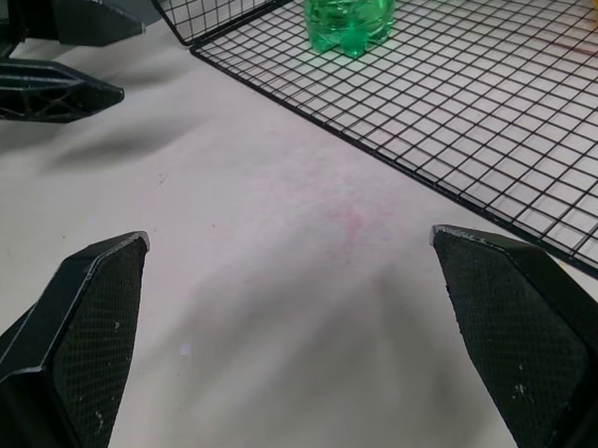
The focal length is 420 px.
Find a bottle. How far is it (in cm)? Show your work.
Position in the image: (348, 1)
Endpoints: (304, 13), (392, 13)
Size in the image = 392 - 304 = 88 px
Physical size ≈ 5.7 cm
Distance from the camera = focal length * physical size / size in the image = 420 * 5.7 / 88 = 27.2 cm
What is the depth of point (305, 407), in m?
0.141
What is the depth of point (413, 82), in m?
0.257
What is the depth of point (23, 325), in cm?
6.2
